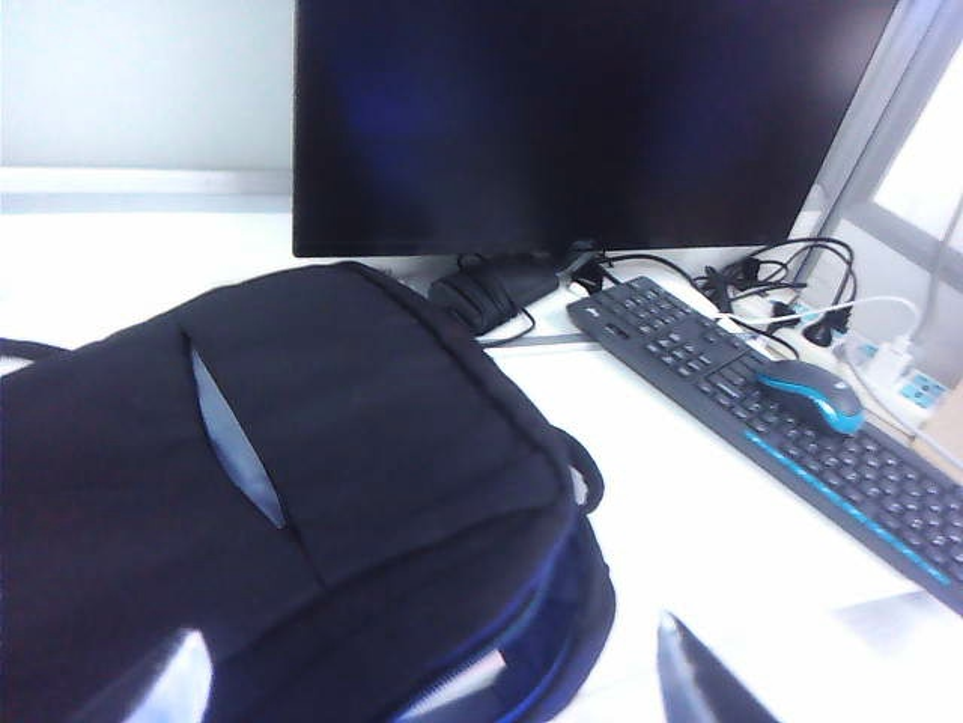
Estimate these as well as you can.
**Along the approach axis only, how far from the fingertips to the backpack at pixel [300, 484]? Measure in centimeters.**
19.0

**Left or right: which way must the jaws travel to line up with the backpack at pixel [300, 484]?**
left

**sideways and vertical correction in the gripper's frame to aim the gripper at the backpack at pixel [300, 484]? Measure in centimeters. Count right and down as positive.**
[-8.4, 12.7]

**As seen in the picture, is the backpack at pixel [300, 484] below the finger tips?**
no

